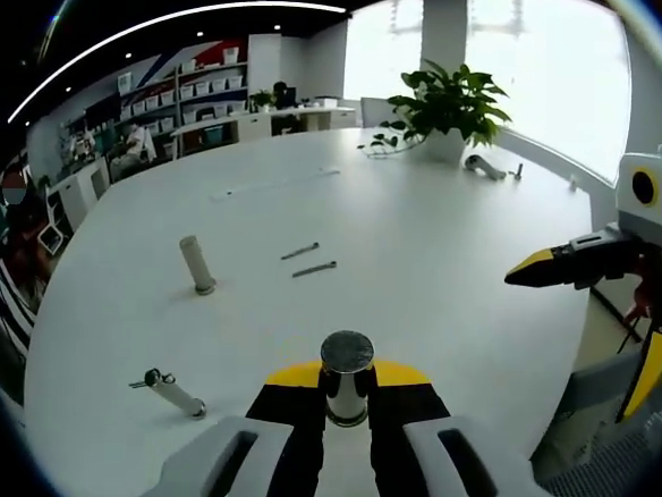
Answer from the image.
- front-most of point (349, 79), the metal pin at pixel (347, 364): metal pin at pixel (347, 364)
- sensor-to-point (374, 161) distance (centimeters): 64.6
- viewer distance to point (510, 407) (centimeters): 12.7
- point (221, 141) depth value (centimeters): 413.9
